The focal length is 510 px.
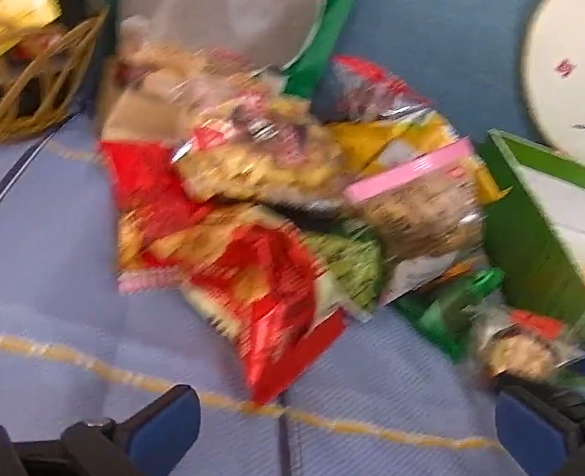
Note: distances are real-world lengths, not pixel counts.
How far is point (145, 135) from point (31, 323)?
6.48 inches

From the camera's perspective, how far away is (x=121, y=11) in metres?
0.312

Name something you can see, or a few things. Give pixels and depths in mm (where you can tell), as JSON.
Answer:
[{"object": "wicker basket", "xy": [0, 105], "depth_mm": 266}, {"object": "small clear-wrapped pastry", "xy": [519, 351]}, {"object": "open green box", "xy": [540, 242], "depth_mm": 293}, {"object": "red packet", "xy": [266, 310], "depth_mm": 199}]

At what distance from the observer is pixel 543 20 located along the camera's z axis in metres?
0.365

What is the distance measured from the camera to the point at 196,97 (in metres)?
0.279

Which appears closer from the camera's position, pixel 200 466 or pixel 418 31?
pixel 200 466

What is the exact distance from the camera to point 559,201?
0.429 m

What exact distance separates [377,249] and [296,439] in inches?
4.29

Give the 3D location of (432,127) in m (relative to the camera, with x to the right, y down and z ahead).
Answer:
(0.079, -0.064, 0.281)

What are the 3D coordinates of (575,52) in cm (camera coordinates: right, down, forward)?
(24.1, -16.8, 37.5)

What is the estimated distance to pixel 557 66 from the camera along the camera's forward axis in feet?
1.254

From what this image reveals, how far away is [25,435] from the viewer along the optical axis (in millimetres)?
152

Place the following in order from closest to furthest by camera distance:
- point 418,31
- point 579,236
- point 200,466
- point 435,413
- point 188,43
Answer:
point 200,466, point 435,413, point 188,43, point 418,31, point 579,236

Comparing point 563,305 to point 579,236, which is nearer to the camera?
point 563,305

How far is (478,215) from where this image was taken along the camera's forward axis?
254 mm

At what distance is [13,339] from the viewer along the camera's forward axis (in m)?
0.183

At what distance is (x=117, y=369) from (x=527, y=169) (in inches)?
14.60

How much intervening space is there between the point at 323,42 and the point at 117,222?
0.627ft
